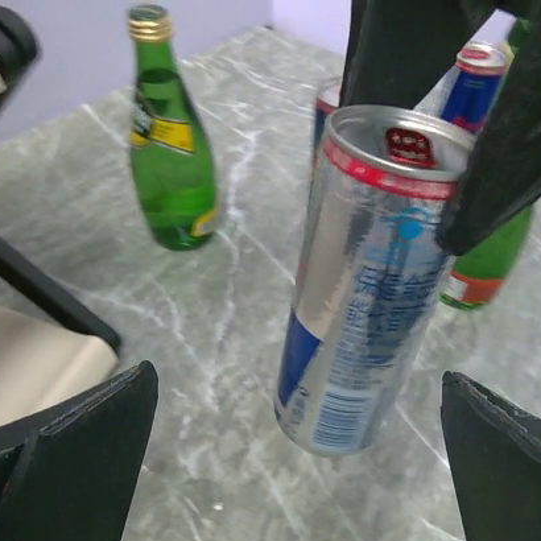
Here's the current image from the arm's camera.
Pick the item nearer the photo's left edge: the slim can near <374, 267> or the green bottle near <170, 148>?

the green bottle

Cutting the photo along a vertical line between the blue-silver can near <479, 71> and the green bottle near <170, 148>, which half, left or right, would the blue-silver can near <479, 71> end up in?

right

When adding a border on one side to centre the blue-silver can near <479, 71>, which side is left without a border, right or left?

left

In top-left-origin pixel coordinates, is the y of the slim can near <374, 267> minus the y of the green bottle near <170, 148> negative or positive?

positive

Ignoring the half of the frame that the slim can near <374, 267> is missing from, which half remains to look at, left or right?

right

